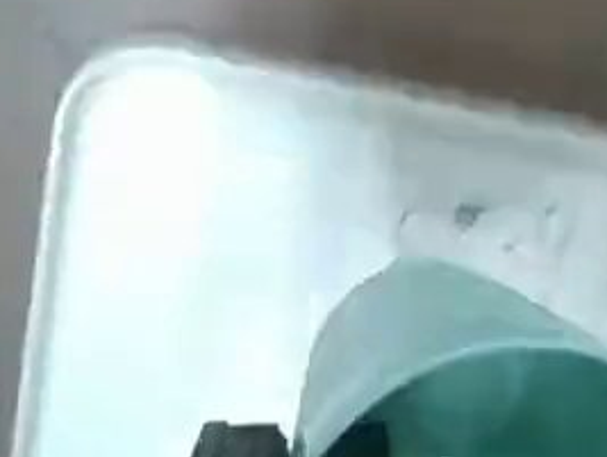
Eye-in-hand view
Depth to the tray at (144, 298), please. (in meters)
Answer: About 0.325 m
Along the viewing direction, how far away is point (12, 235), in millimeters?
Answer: About 318 mm
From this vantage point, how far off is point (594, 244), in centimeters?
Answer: About 31.9 cm
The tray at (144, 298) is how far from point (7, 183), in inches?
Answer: About 2.5 in
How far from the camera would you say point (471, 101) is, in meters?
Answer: About 0.300 m
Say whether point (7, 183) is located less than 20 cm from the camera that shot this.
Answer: Nope
